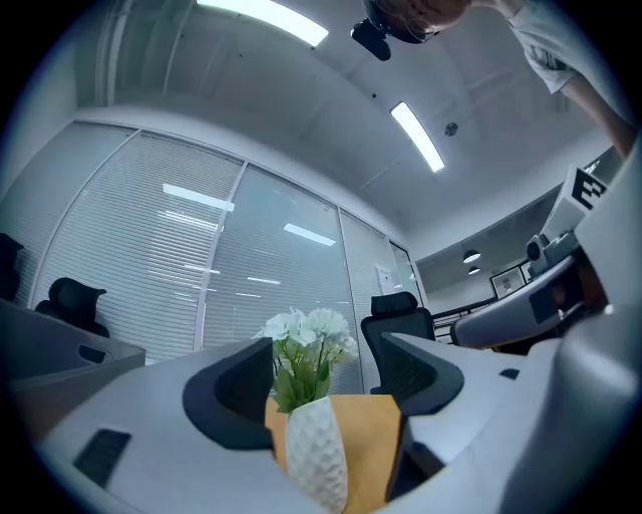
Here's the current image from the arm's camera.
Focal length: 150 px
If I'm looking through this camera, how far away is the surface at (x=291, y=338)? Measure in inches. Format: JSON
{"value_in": 5.9}
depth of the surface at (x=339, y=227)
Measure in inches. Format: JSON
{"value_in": 61.8}
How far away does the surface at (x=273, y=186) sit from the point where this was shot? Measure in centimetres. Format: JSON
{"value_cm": 122.1}
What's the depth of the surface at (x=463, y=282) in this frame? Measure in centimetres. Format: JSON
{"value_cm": 414.5}
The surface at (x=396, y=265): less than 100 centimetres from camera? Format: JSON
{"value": false}
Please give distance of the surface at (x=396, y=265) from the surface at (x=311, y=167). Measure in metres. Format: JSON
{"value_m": 1.819}
